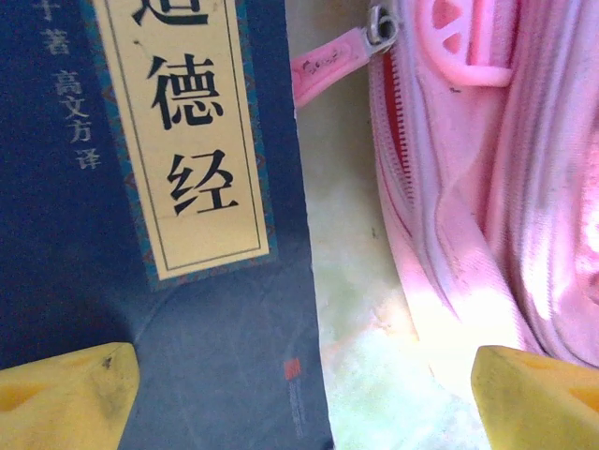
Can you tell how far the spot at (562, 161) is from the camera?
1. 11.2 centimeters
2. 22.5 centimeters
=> 1
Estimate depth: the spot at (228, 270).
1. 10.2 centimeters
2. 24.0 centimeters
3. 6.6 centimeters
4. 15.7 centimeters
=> 1
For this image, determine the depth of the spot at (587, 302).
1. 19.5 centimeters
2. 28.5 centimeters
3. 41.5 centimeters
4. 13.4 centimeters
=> 4
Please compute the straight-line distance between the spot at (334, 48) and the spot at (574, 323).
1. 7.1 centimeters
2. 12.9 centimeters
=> 2
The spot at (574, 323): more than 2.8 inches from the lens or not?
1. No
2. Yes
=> 2
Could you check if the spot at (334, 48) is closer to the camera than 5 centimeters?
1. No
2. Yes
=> 1
